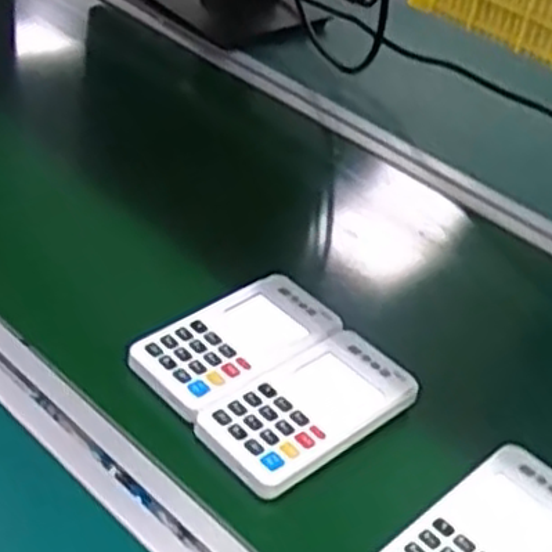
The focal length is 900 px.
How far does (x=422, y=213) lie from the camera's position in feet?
2.868

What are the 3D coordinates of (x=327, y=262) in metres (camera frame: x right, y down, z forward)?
(0.052, -0.013, 0.924)

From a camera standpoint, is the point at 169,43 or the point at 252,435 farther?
the point at 169,43

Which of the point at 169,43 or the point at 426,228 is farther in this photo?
the point at 169,43

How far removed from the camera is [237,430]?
52.3 cm

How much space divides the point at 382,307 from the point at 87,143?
59.2cm

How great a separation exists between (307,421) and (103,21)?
72.3 cm

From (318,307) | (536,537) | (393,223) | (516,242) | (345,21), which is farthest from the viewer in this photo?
(345,21)

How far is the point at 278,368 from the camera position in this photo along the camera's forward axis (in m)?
0.568

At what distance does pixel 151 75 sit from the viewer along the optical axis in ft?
3.582

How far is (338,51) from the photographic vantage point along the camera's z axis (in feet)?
3.494

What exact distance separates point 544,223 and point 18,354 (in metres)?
0.485

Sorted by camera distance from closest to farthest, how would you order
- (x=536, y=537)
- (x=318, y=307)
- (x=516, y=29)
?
(x=536, y=537), (x=318, y=307), (x=516, y=29)

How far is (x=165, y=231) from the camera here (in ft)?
3.247

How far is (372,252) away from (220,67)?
0.262m

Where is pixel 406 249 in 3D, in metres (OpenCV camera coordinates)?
(0.127, -0.025, 0.891)

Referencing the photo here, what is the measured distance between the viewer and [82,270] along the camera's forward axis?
3.319 feet

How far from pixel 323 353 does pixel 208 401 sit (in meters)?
0.090

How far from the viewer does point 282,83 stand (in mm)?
924

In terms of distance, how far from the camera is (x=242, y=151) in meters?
0.951

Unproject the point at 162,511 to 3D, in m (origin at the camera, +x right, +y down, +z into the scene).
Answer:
(-0.064, 0.133, 0.495)

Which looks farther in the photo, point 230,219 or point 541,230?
point 230,219

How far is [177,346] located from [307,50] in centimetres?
53.7
